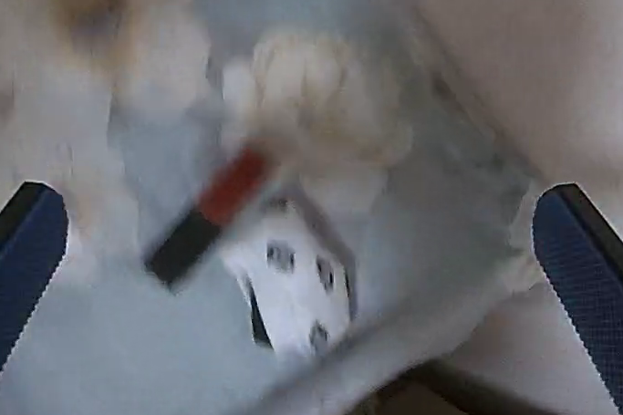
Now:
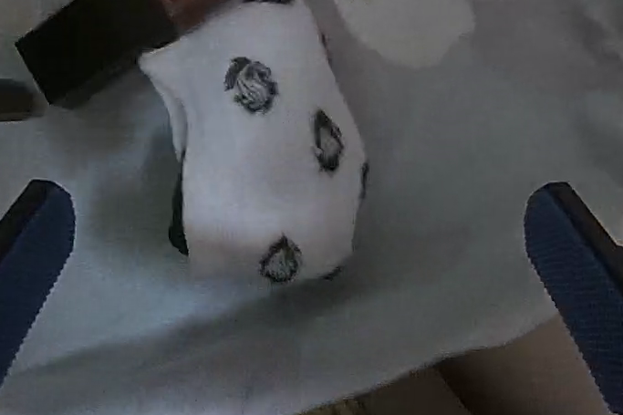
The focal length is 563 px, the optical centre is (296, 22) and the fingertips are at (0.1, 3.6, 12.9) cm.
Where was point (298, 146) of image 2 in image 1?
[312, 277]
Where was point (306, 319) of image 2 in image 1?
[337, 364]
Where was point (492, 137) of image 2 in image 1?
[409, 236]
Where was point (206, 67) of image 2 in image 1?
[254, 252]
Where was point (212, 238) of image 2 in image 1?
[282, 336]
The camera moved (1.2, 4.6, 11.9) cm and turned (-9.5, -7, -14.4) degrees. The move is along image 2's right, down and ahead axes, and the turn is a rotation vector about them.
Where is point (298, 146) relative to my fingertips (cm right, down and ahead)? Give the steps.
Match in image 1: (312, 277)
Lens distortion: too large to triangulate
Depth ≈ 13.2 cm
Right of the camera = (x - centre x) × depth / focal length = (298 - 296) × 13.2 / 563 = 0.0 cm
Down from the camera = (y - centre y) × depth / focal length = (146 - 22) × 13.2 / 563 = 2.9 cm
From the fingertips = (right, down, depth) - fingertips = (0.0, 2.9, 13.2) - (0.1, 3.6, 12.9) = (-0.1, -0.7, 0.3) cm
Between the fingers? yes
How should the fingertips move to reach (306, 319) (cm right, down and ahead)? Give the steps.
Match in image 1: (337, 364)
Lens distortion: too large to triangulate
Depth ≈ 13.3 cm
Right of the camera ≈ 0.2 cm
Down from the camera ≈ 7.8 cm
From the fingertips = (right, down, depth) - fingertips = (0.2, 7.8, 13.3) - (0.1, 3.6, 12.9) = (0.1, 4.2, 0.4) cm
Between the fingers? no
